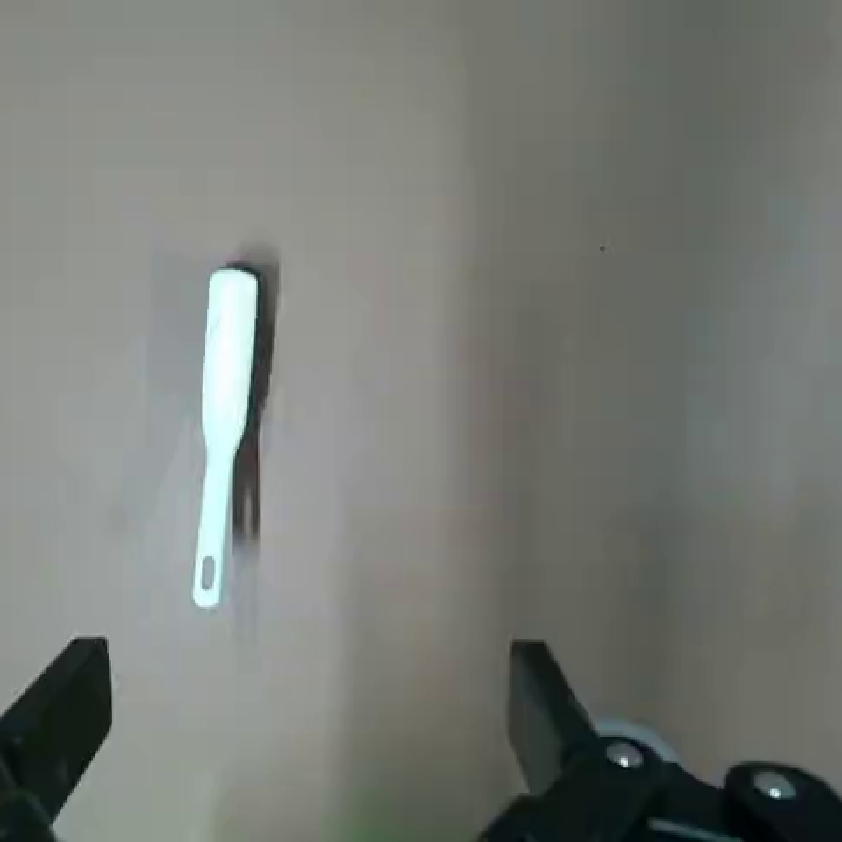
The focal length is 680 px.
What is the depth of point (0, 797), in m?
0.080
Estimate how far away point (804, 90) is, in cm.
56.9
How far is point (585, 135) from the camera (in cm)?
57.7
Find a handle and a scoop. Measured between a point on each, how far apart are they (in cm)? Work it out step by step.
Handle: pixel (216, 481), depth: about 57.7 cm
Scoop: pixel (232, 297), depth: about 55.8 cm
Difference in the image plane: about 15.3 cm
Depth difference = 57.7 - 55.8 = 1.9 cm
Distance = sqrt(difference in the image plane^2 + depth difference^2) = sqrt(15.3^2 + 1.9^2) = 15.4 cm
